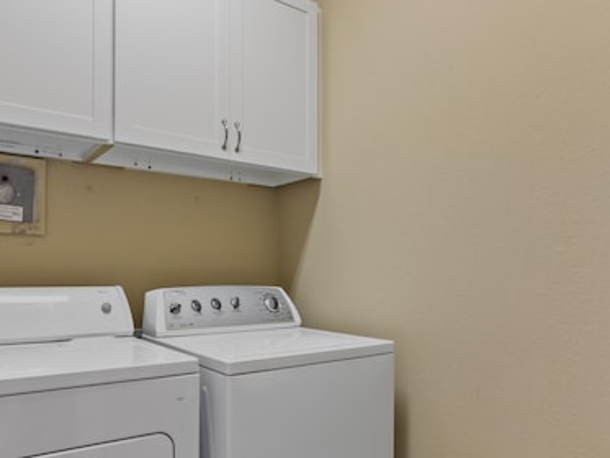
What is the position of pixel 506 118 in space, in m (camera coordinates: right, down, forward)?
(0.56, -0.31, 1.47)

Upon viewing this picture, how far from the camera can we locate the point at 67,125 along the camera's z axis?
1.38 metres

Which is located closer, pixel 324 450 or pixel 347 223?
pixel 324 450

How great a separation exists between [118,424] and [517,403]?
1087 millimetres

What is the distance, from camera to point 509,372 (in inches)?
55.0

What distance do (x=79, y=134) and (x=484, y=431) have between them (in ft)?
4.99

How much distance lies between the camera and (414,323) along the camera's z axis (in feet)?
5.38

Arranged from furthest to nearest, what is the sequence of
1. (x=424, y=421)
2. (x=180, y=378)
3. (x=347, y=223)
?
(x=347, y=223) > (x=424, y=421) > (x=180, y=378)

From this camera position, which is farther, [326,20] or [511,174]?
[326,20]

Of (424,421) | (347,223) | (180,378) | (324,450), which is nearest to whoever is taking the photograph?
(180,378)

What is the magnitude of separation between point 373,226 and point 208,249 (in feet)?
2.37

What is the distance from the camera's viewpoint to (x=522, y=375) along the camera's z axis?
4.49ft

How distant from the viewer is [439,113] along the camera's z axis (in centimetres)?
163

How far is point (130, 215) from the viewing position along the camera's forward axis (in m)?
1.82

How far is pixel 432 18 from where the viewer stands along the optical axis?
1.68m

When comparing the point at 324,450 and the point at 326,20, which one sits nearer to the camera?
the point at 324,450

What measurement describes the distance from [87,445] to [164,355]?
0.30 meters

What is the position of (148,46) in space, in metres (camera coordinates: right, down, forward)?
(-0.53, -0.60, 1.57)

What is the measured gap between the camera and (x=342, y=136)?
1970mm

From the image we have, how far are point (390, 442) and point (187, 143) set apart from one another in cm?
122

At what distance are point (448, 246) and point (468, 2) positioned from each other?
745 millimetres

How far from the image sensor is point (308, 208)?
213 centimetres

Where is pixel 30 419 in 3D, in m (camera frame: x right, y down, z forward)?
(-0.59, 0.41, 0.90)
